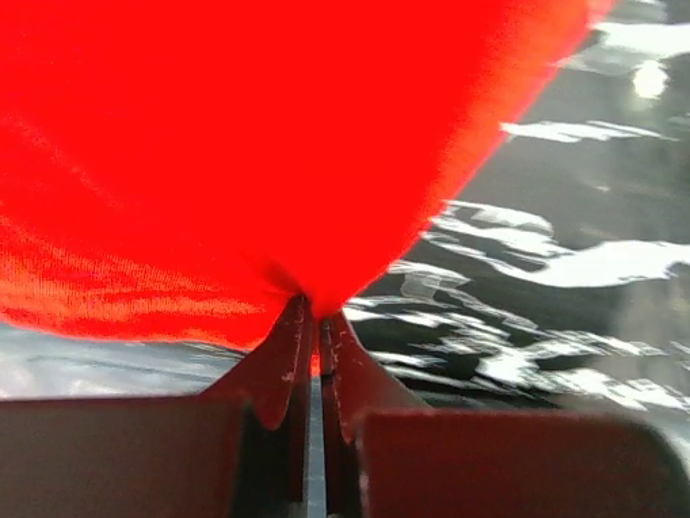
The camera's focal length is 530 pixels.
The actual distance between the spot at pixel column 380, row 37 and the spot at pixel column 625, row 423 is close to 6 cm.
The actual distance between the spot at pixel column 575, row 41 and the spot at pixel column 438, row 101 is close to 2 cm.
The actual distance between the spot at pixel column 361, row 266 and the spot at pixel column 660, row 323 is close to 9 cm.
Checking the spot at pixel column 438, row 101 against the spot at pixel column 660, row 323, the farther from the camera turns out to be the spot at pixel column 660, row 323.
The spot at pixel column 575, row 41 lies at roughly 7 cm from the camera.
The estimated depth of the spot at pixel column 380, row 37 from the camera is 8 cm.
The spot at pixel column 625, row 423 is at a depth of 3 cm.
The camera sees the spot at pixel column 361, row 266 at a depth of 13 cm.
